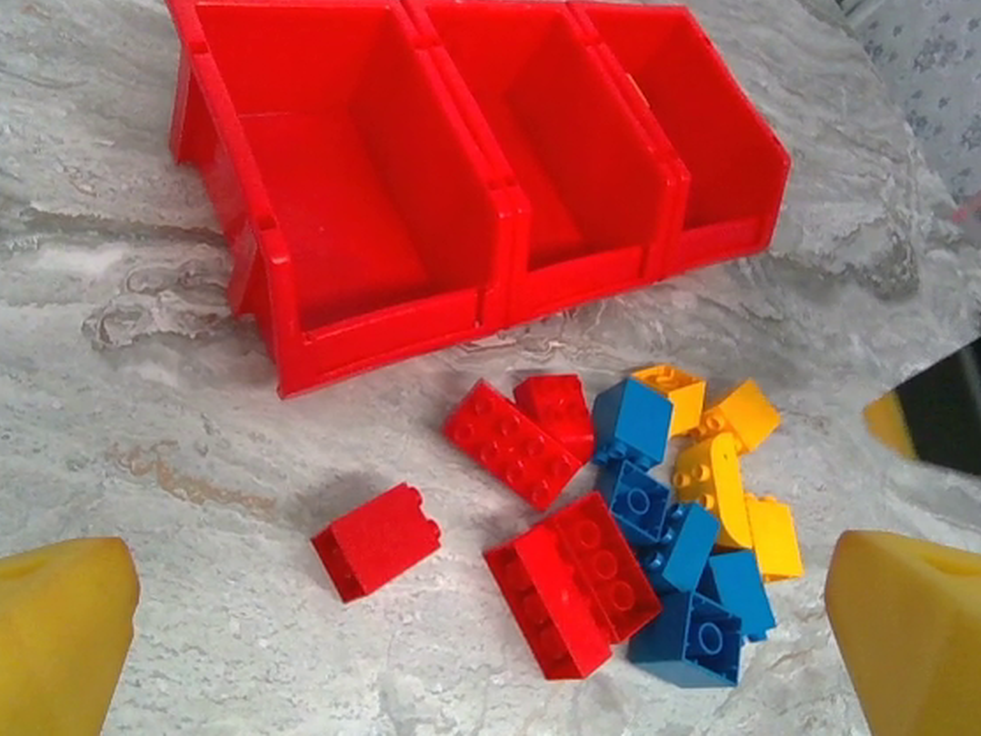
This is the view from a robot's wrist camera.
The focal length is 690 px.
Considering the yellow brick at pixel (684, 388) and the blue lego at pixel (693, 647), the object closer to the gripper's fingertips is the blue lego.
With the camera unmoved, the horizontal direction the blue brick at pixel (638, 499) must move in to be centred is left.
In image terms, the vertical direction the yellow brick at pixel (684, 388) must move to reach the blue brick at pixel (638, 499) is down.
